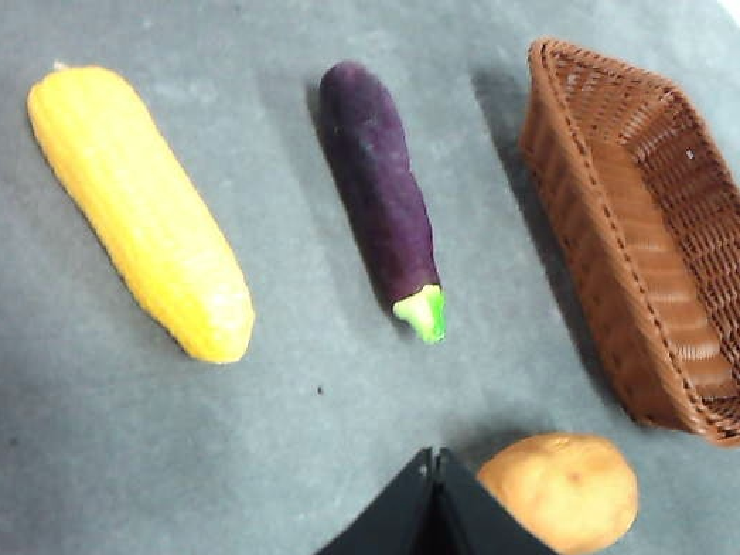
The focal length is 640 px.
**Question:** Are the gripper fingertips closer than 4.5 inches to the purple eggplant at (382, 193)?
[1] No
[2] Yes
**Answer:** 1

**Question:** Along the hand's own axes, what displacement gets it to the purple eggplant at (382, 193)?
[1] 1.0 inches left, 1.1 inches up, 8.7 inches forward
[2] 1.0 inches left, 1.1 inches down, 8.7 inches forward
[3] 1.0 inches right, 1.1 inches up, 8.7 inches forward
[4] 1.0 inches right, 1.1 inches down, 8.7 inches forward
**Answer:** 1

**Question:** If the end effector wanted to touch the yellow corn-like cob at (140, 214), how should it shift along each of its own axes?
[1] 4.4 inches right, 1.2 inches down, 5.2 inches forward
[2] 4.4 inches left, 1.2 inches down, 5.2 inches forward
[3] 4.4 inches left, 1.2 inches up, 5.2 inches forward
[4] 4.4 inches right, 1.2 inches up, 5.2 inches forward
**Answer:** 3

